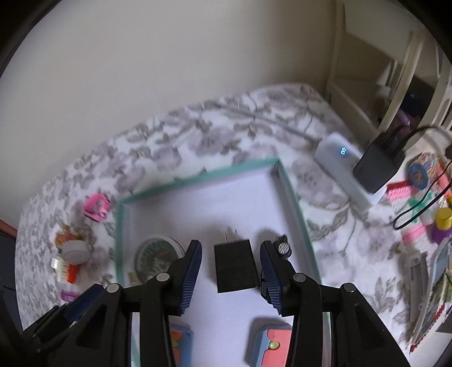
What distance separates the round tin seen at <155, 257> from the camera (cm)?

The depth is 17.5cm.

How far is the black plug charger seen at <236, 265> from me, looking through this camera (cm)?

I'd estimate 15.9cm.

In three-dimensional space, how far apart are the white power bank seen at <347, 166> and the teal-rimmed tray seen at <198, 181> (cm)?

Approximately 19.8cm.

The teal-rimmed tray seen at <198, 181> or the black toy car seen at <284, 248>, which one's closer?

Closer: the black toy car

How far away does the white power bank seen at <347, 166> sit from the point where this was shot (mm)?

Maybe 187mm.

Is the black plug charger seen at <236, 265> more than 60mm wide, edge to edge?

No.

